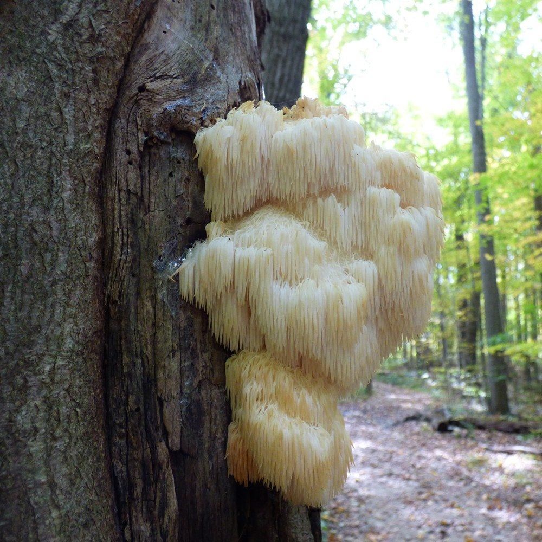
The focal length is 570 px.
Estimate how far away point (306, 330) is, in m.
0.521
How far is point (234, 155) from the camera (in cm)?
53.4
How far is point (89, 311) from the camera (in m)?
0.519
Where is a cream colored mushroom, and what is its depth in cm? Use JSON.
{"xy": [308, 280], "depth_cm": 52.4}
